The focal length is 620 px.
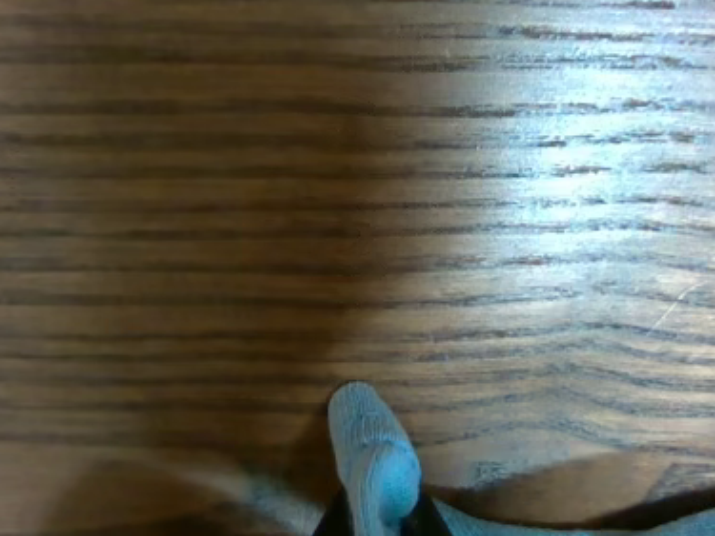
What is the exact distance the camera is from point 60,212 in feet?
0.294

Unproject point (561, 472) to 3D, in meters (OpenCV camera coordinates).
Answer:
(0.031, 0.031, 0.092)

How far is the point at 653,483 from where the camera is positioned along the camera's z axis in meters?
0.092

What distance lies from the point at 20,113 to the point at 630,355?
0.092m

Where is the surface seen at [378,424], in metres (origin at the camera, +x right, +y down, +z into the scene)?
(0.003, 0.023, 0.089)

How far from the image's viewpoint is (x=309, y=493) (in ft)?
0.314

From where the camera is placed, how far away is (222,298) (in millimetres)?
91

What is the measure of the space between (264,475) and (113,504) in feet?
0.082

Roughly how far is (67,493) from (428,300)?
65mm

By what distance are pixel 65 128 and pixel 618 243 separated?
78mm

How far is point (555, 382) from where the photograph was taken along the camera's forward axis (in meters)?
0.089

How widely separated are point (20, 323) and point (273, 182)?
0.044 metres

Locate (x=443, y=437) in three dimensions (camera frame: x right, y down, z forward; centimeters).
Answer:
(1.3, 2.6, 9.2)

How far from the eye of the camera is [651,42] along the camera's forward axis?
0.261ft

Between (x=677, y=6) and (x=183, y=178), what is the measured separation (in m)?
0.069

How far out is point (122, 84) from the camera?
3.37 inches

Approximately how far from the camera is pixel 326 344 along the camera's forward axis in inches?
3.57

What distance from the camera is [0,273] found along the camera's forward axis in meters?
0.092
